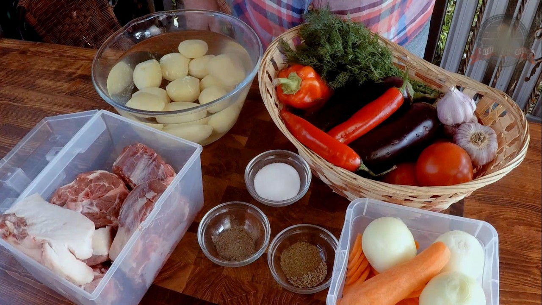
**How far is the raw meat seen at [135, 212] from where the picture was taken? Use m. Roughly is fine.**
0.64

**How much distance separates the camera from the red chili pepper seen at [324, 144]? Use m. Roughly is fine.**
0.75

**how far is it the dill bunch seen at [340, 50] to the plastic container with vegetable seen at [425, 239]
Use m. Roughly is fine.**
0.31

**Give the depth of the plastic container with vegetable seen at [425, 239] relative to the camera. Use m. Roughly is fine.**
0.69

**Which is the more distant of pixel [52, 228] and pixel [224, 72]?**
pixel [224, 72]

